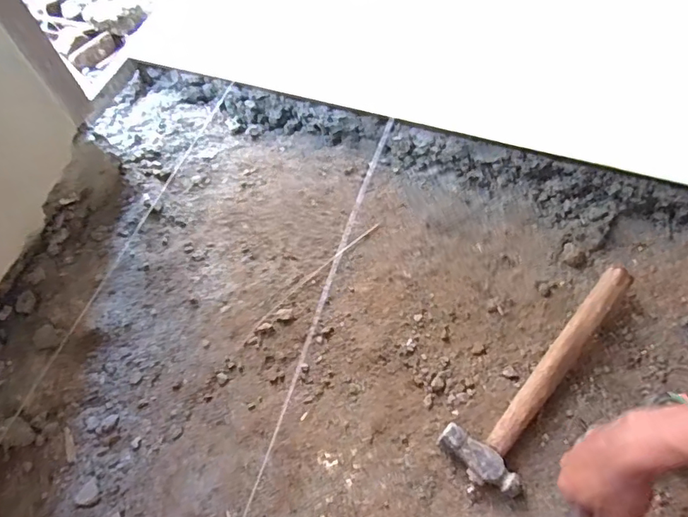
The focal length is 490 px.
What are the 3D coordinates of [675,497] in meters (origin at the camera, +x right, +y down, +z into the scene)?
(0.369, 0.265, 0.540)

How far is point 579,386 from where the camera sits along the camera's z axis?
24.11 inches

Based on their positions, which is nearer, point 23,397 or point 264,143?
point 23,397

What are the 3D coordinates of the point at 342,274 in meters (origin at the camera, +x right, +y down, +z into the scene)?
(-0.002, 0.024, 0.715)

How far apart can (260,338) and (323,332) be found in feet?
0.280

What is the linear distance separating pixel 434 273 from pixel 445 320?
7.5 centimetres

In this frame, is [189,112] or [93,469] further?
[189,112]

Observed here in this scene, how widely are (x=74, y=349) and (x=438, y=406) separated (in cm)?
47.8

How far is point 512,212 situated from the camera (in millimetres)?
742

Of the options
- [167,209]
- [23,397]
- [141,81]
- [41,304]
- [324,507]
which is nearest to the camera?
[324,507]

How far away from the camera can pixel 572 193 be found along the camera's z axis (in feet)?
2.394

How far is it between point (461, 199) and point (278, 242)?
0.290m

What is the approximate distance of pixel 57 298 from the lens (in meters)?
0.723

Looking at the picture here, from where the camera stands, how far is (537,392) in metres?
0.577

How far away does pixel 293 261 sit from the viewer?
73.1 cm

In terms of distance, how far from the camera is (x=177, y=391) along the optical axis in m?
0.648

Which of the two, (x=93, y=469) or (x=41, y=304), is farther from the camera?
(x=41, y=304)

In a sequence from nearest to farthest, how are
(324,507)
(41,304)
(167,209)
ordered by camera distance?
(324,507) → (41,304) → (167,209)

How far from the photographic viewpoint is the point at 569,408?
598 millimetres

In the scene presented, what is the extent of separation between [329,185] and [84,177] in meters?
0.363

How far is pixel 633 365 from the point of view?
2.042 feet

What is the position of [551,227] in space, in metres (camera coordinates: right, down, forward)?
(0.307, -0.046, 0.719)

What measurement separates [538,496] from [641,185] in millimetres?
457
